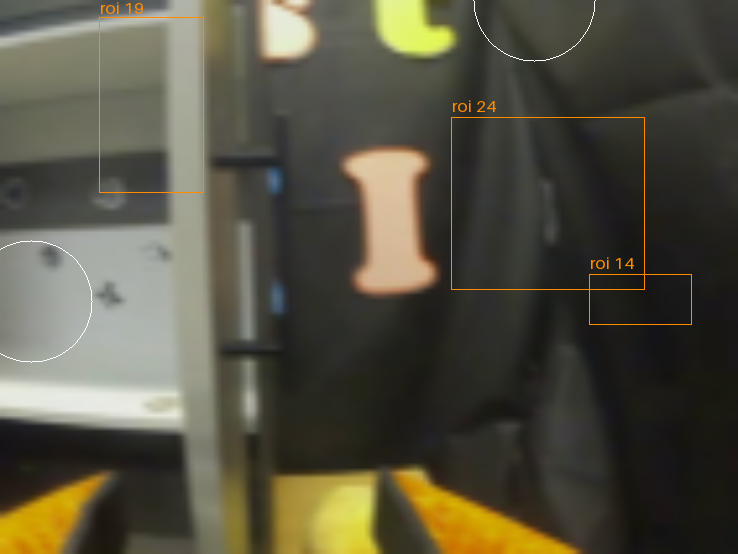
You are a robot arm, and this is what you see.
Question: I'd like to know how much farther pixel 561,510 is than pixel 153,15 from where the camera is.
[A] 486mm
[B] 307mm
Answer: A

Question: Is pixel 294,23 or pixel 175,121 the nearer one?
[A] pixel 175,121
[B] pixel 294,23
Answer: A

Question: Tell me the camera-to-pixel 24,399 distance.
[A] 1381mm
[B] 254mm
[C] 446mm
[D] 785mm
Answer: C

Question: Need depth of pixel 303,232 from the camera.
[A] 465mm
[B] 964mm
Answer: B

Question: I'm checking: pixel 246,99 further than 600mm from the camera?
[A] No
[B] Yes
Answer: A

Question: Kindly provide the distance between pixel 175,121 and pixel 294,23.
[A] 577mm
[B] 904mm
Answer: B

